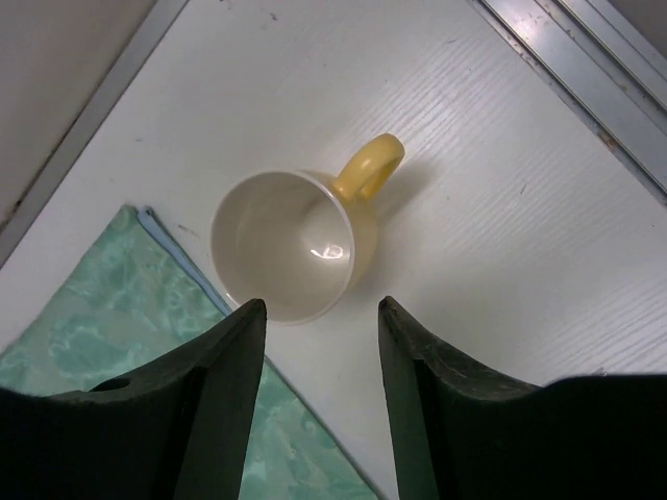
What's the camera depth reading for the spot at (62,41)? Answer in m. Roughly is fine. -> ~0.31 m
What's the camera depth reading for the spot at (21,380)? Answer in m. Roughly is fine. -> ~0.40 m
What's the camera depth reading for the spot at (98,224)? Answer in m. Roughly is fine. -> ~0.36 m
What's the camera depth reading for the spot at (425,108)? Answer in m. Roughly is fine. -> ~0.27 m
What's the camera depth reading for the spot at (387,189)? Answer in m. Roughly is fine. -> ~0.29 m
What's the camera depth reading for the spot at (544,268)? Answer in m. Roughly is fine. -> ~0.27 m
